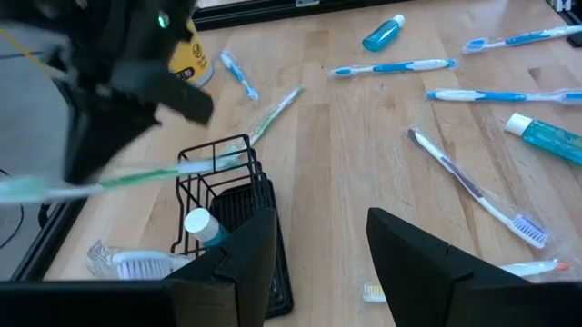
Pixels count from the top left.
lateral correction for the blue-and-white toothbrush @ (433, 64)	right
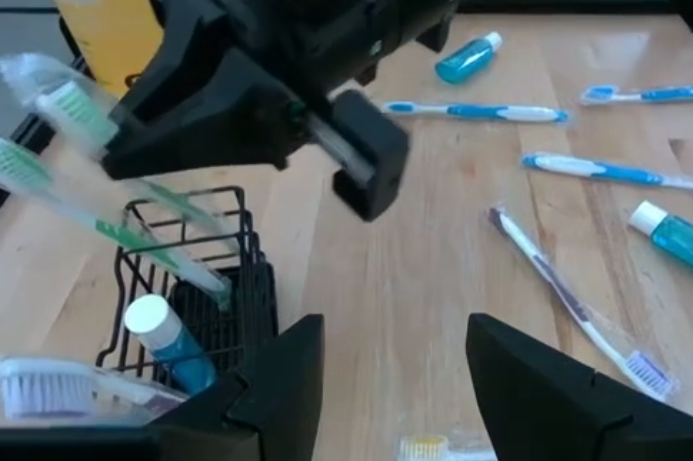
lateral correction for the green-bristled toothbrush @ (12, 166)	left
